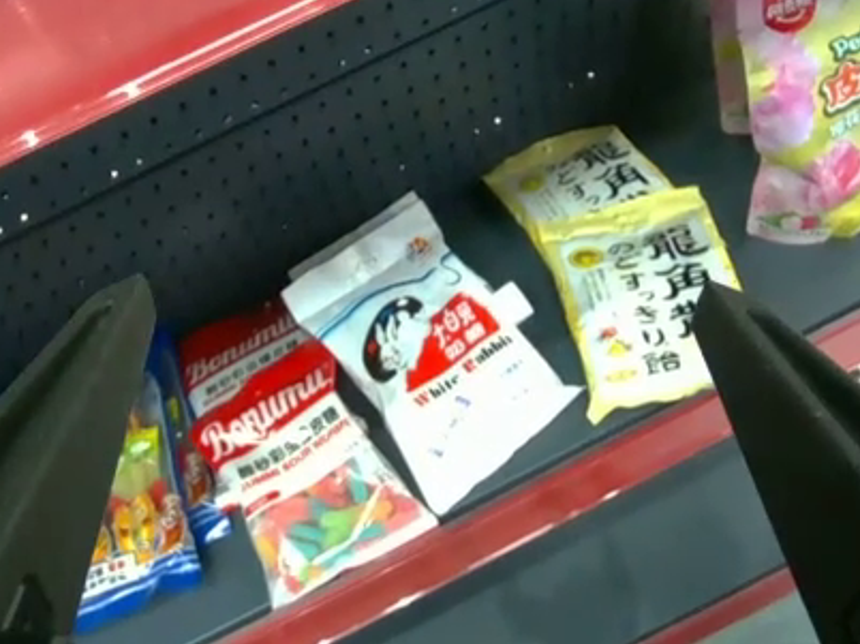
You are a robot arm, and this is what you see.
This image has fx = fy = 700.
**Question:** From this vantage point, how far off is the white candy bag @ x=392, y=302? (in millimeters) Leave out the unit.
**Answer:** 548

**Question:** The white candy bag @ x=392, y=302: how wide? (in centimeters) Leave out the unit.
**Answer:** 12.3

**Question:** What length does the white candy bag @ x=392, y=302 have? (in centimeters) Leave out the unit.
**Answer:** 20.9

